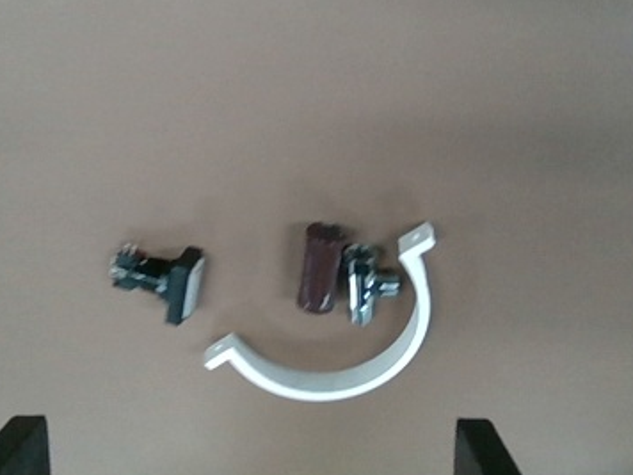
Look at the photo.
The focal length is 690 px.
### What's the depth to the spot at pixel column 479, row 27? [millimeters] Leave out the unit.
434

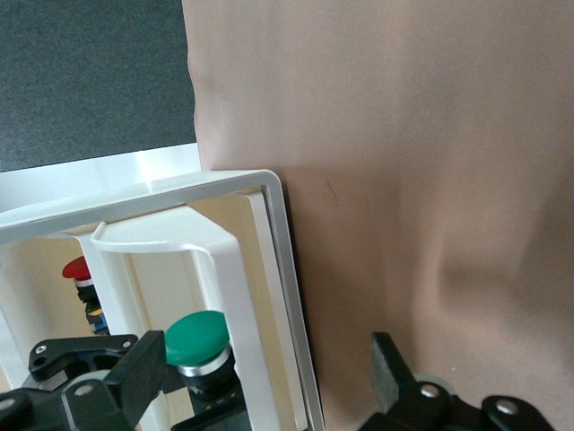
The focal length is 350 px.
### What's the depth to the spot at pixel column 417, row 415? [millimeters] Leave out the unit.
92

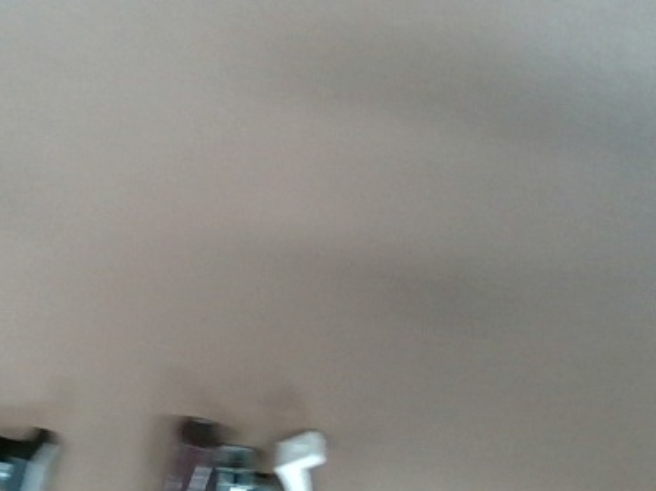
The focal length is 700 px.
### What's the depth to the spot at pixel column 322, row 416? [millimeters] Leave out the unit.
429

